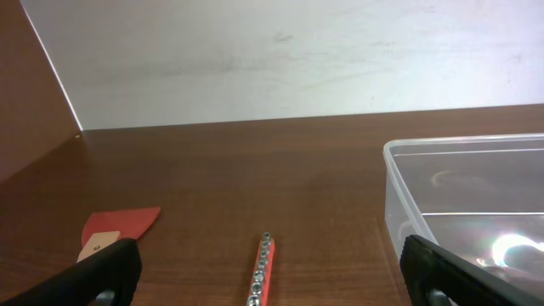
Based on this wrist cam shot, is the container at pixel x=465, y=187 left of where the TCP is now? No.
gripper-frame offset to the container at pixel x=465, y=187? Right: 222 mm, then down: 101 mm, then forward: 196 mm.
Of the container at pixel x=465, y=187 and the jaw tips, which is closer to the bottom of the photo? The jaw tips.
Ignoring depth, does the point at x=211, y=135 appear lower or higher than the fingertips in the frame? Higher.
